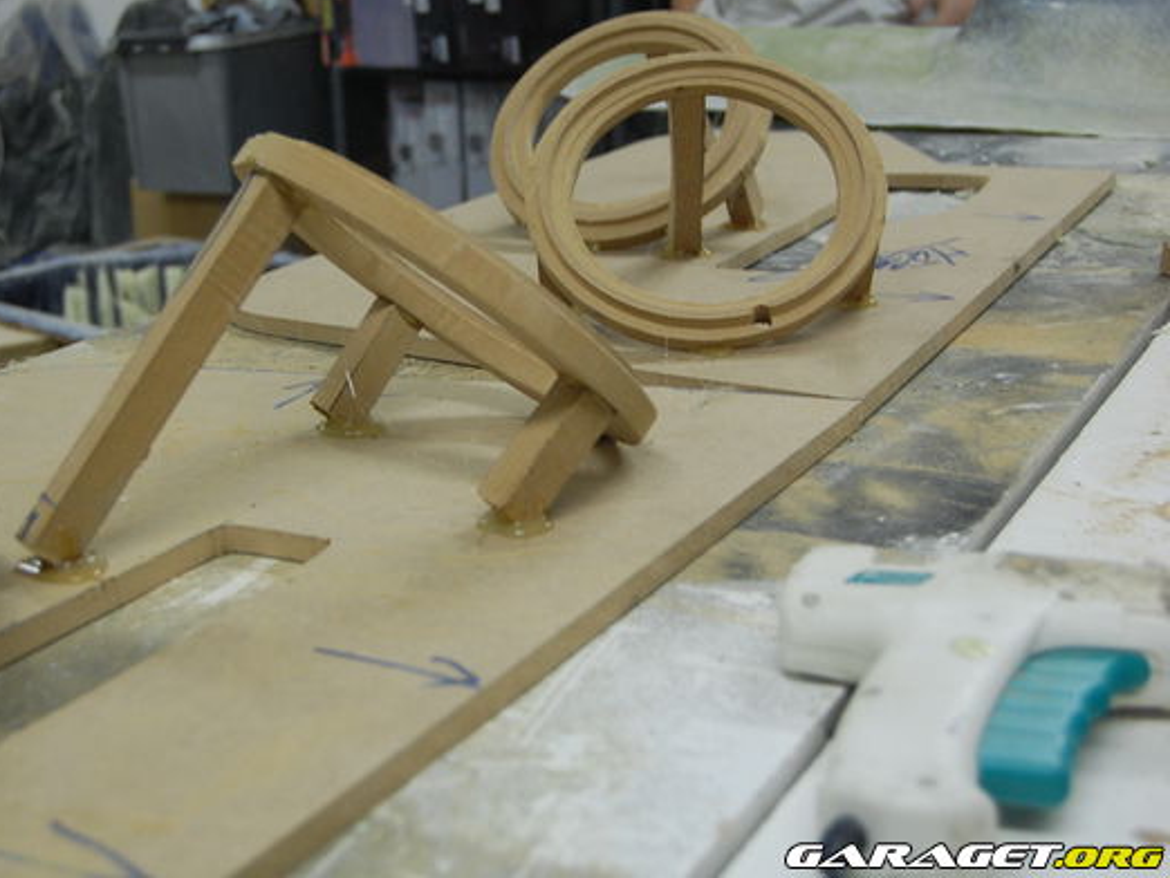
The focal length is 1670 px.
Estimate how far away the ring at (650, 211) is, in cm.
113.2
